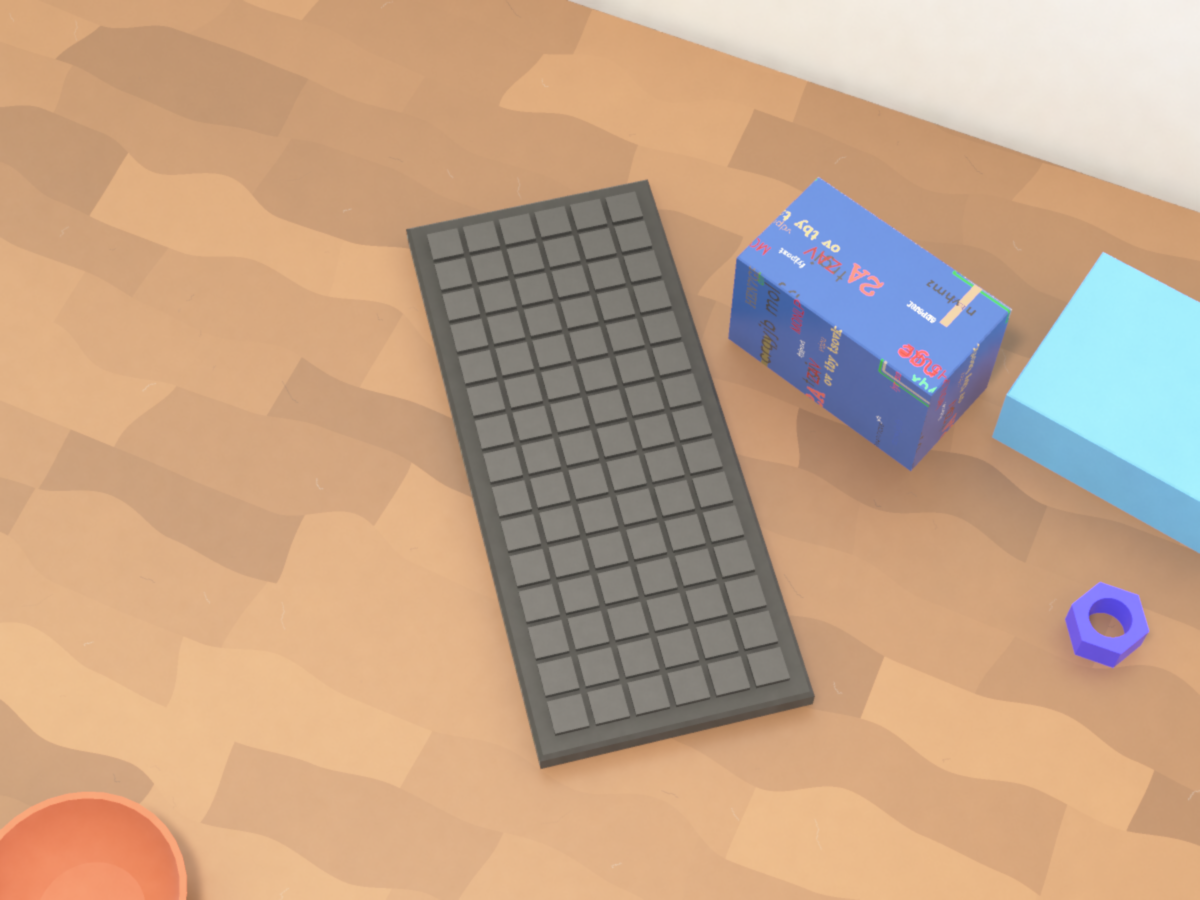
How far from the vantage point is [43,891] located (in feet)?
3.04

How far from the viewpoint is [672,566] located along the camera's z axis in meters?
0.99

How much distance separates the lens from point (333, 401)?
1.05 metres

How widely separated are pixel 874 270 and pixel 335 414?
0.28 m

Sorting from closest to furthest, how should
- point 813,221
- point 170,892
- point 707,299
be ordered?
point 170,892
point 813,221
point 707,299

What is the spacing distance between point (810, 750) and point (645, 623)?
9.6cm

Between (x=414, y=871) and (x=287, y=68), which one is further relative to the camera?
(x=287, y=68)

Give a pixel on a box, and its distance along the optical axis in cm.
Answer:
(865,322), 98.6 cm

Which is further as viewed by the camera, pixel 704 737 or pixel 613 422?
pixel 613 422

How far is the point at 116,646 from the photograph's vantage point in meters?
0.99

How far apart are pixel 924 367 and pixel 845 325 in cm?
4.2

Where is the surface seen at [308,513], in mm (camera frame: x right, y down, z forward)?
(-142, 31, 1022)

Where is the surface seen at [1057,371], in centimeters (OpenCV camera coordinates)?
(22.1, -3.8, 101.0)

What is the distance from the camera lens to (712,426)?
1.03m

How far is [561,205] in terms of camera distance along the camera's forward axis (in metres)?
1.09

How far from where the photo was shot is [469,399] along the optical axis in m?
1.03

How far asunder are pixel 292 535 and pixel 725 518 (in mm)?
210

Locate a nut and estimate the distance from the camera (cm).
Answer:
[1114,607], 98.8 cm

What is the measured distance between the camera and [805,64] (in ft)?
3.79
